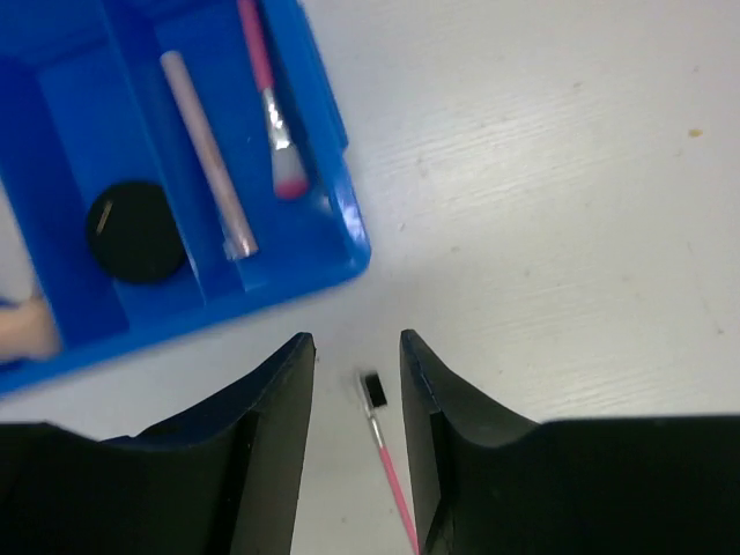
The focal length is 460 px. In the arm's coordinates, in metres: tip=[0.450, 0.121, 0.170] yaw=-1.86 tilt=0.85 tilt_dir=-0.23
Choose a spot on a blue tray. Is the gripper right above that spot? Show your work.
Blue tray: at (90, 120)
Spot straight below the gripper: (379, 304)
Offset right in the picture ≈ -0.180 m
Offset up in the picture ≈ 0.117 m
Picture right, in the arm's axes = (cos(yaw), sin(yaw)) = (cos(-1.86), sin(-1.86)) = (-0.285, -0.958)
Picture up, in the arm's axes = (-sin(yaw), cos(yaw)) = (0.958, -0.285)
Move = offset right × picture right + offset up × picture up = -0.180 × (-0.285, -0.958) + 0.117 × (0.958, -0.285) = (0.163, 0.139) m
Goal = tip + move = (0.450, 0.121) + (0.163, 0.139) = (0.613, 0.260) m
Distance to move = √(0.163² + 0.139²) = 0.214 m
Lined up (within 0.02 m)? 0.214 ≥ 0.02, so no
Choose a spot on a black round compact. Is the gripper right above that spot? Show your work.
Black round compact: at (134, 242)
Spot straight below the gripper: (379, 304)
Offset right in the picture ≈ -0.139 m
Offset up in the picture ≈ 0.039 m
Picture right, in the arm's axes = (cos(yaw), sin(yaw)) = (cos(-1.86), sin(-1.86)) = (-0.285, -0.958)
Picture up, in the arm's axes = (-sin(yaw), cos(yaw)) = (0.958, -0.285)
Move = offset right × picture right + offset up × picture up = -0.139 × (-0.285, -0.958) + 0.039 × (0.958, -0.285) = (0.077, 0.122) m
Goal = tip + move = (0.450, 0.121) + (0.077, 0.122) = (0.527, 0.243) m
Distance to move = √(0.077² + 0.122²) = 0.144 m
Lined up (within 0.02 m)? 0.144 ≥ 0.02, so no
